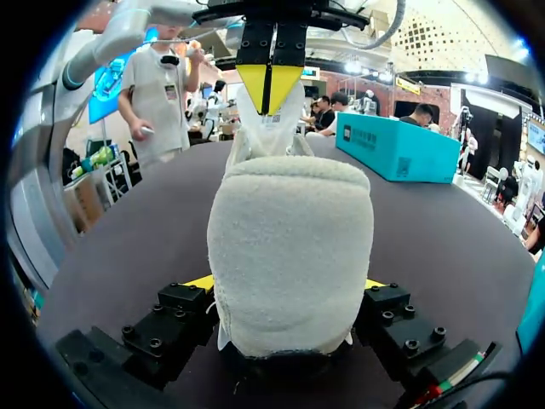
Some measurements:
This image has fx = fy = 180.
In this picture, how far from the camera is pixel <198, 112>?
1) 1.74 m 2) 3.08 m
2
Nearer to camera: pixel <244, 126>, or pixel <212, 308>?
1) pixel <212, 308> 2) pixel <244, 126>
1
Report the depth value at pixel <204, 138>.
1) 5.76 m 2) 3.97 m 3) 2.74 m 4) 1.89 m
3
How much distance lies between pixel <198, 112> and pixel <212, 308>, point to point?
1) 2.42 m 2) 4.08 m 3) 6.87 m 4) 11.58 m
2
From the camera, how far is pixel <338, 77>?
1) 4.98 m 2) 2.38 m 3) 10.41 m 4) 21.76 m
1
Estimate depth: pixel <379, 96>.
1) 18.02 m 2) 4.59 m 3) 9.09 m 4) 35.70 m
2
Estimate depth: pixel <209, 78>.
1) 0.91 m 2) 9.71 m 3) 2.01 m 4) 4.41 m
4
